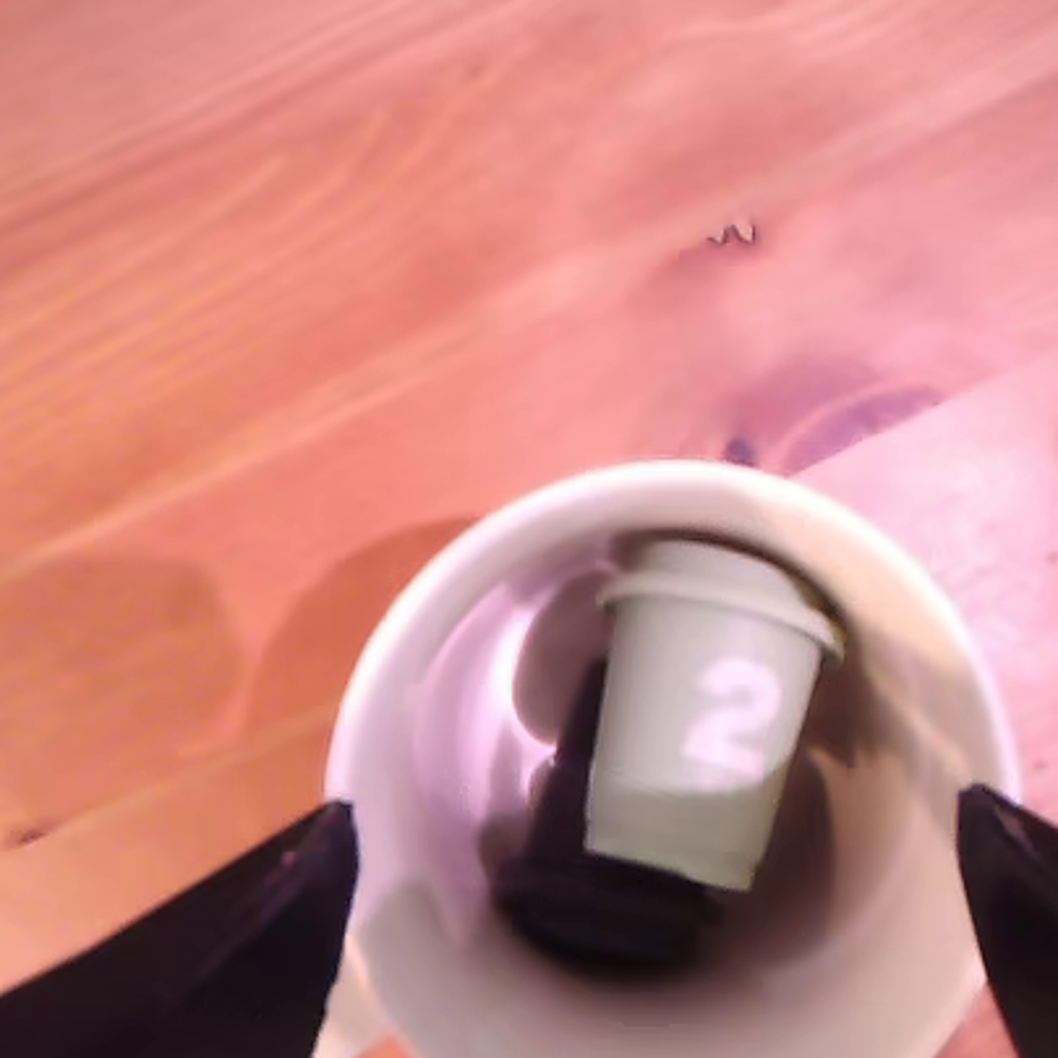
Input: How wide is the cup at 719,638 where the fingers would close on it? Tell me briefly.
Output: A gripper closing on the cup at 719,638 needs an opening of about 0.028 m.
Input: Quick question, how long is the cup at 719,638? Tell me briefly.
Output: The longest side of the cup at 719,638 is approximately 0.045 m.
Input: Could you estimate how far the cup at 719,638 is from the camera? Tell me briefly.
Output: The cup at 719,638 lies at roughly 0.160 m from the camera.
